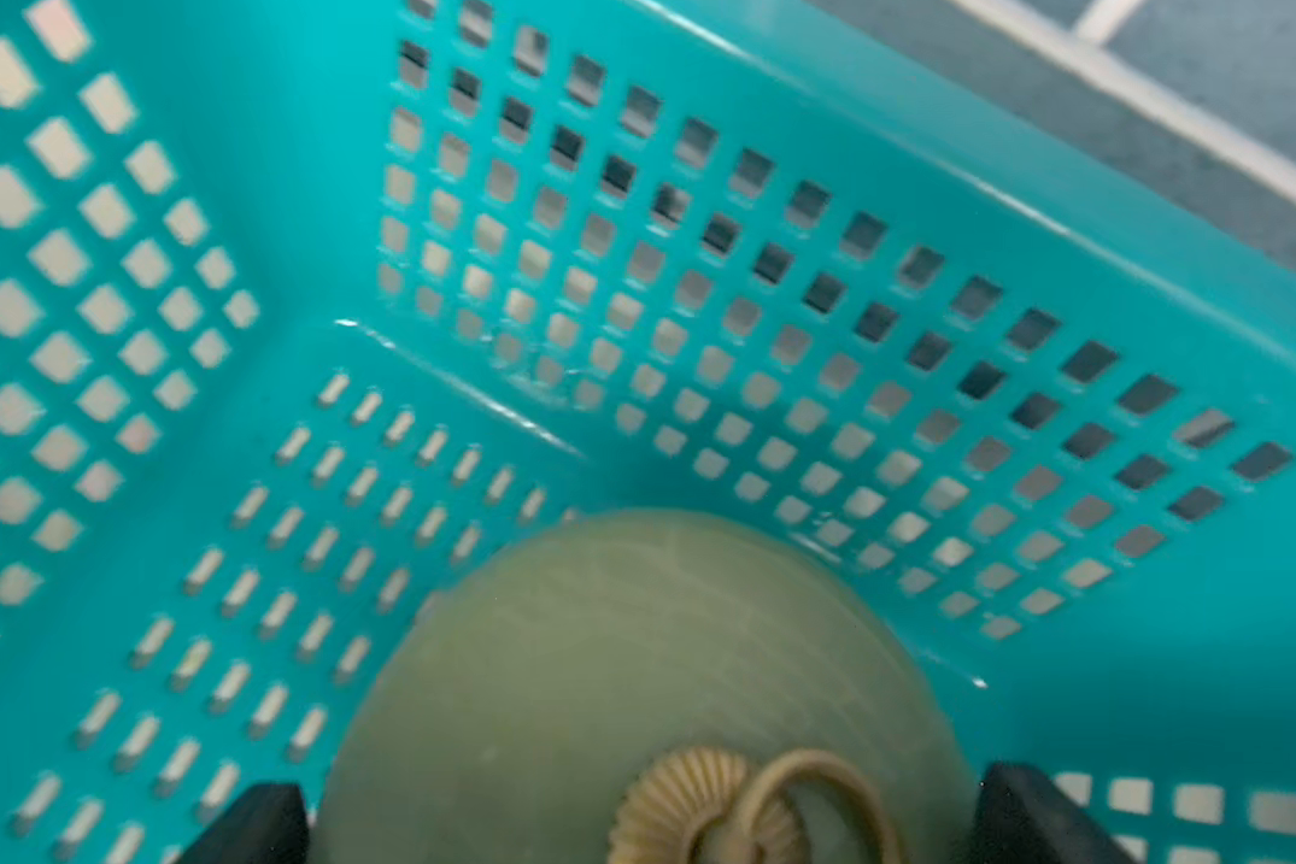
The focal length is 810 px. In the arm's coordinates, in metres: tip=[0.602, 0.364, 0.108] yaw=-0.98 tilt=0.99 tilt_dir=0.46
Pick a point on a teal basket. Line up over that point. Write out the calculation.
Teal basket: at (217, 213)
Spot straight below the gripper: (618, 800)
Offset right in the picture ~ -0.074 m
Offset up in the picture ~ 0.096 m
Picture right, in the arm's axes = (cos(yaw), sin(yaw)) = (cos(-0.98), sin(-0.98)) = (0.557, -0.830)
Picture up, in the arm's axes = (-sin(yaw), cos(yaw)) = (0.830, 0.557)
Move = offset right * picture right + offset up * picture up = -0.074 * (0.557, -0.830) + 0.096 * (0.830, 0.557) = (0.038, 0.115) m
New position = tip + move = (0.602, 0.364) + (0.038, 0.115) = (0.640, 0.479) m
Distance to move = sqrt(0.038**2 + 0.115**2) = 0.121 m
Lined up before moving (within 0.02 m)? 0.121 >= 0.02, so no
